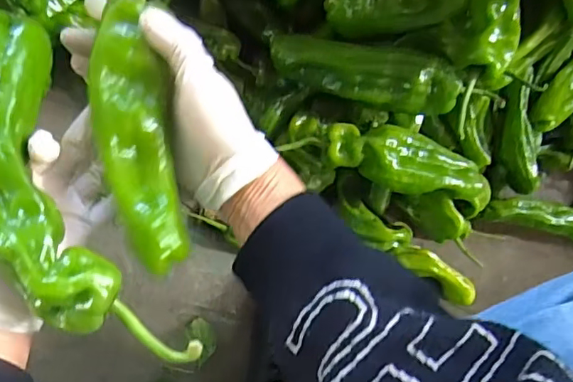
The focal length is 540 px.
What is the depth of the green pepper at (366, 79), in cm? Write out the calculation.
Opposite edges: (273, 62), (462, 89)
Real size ~ 19.0 cm
Size in pixels = sqrt((462 - 273)**2 + (89 - 62)**2) = 191 px
Distance = focal length * real size / size in pixels = 540 * 19.0 / 191 = 53.7 cm
